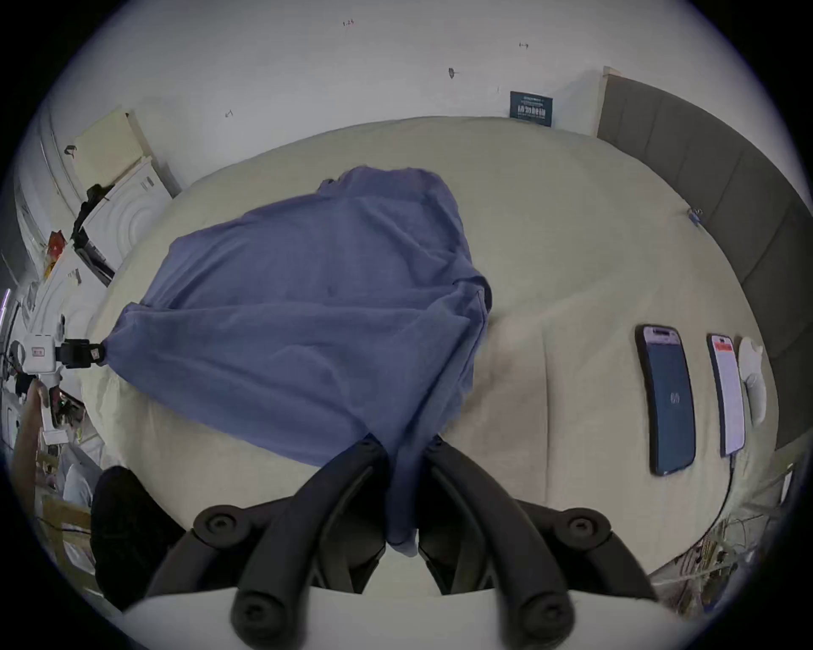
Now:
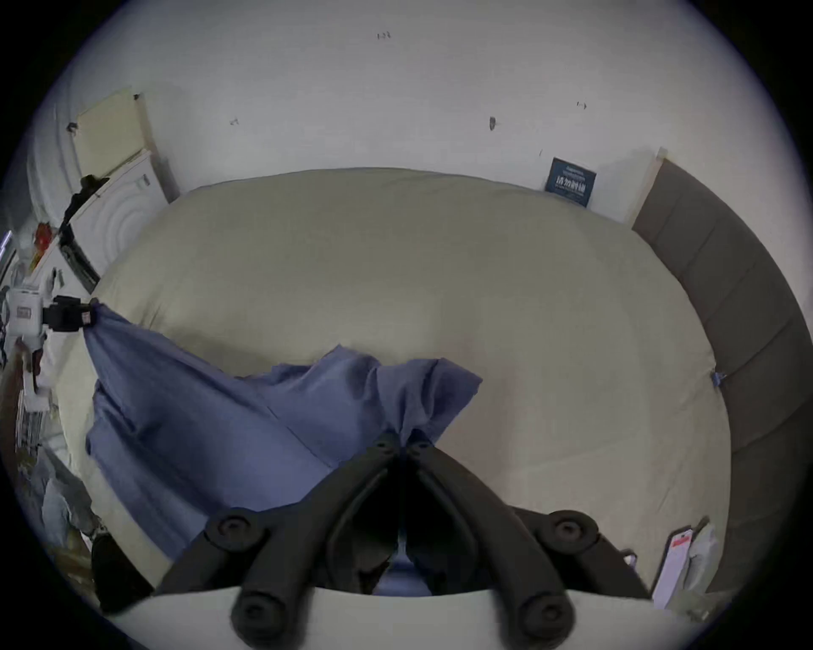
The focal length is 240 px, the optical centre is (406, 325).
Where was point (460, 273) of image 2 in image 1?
[434, 155]
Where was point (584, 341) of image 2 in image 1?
[543, 177]
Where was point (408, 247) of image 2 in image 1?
[393, 151]
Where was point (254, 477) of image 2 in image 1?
[278, 279]
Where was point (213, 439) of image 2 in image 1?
[243, 272]
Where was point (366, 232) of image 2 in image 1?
[359, 151]
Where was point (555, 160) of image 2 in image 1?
[512, 93]
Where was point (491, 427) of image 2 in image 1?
[472, 211]
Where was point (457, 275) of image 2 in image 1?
[432, 156]
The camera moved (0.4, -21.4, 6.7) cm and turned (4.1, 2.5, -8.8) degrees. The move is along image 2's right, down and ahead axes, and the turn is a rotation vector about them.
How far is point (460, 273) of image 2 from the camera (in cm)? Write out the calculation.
Match in image 1: (434, 155)
Lens distortion: too large to triangulate
Depth ≈ 35.4 cm
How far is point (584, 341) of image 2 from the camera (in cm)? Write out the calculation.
Match in image 1: (543, 177)
Lens distortion: too large to triangulate
Depth ≈ 27.9 cm
